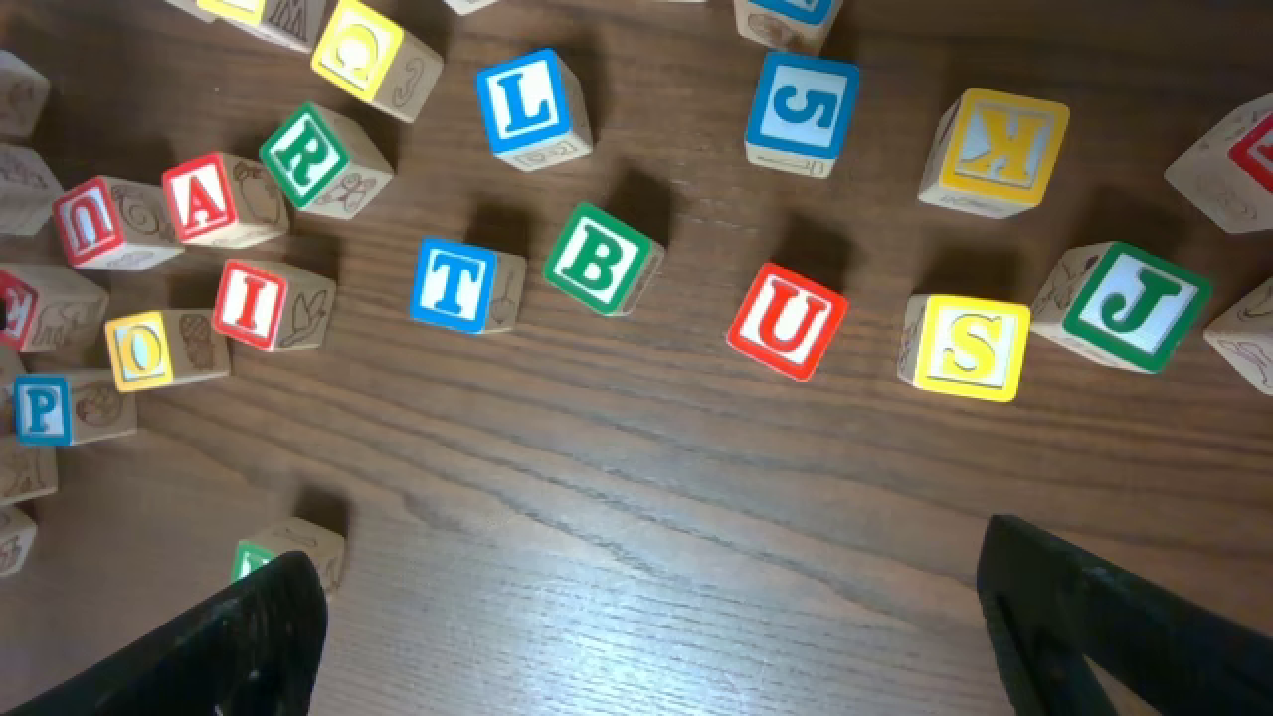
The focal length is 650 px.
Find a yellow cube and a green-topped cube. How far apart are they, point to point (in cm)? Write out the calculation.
Yellow cube: pixel (965, 335), depth ~ 19.7 cm
Green-topped cube: pixel (603, 261), depth ~ 21.9 cm
Offset across the image ~ 11.5 cm
Depth offset = 21.9 - 19.7 = 2.2 cm
Distance = sqrt(offset across the image**2 + depth offset**2) = sqrt(11.5**2 + 2.2**2) = 11.7 cm
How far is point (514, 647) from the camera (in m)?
0.27
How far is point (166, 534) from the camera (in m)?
0.30
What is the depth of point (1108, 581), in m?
0.07
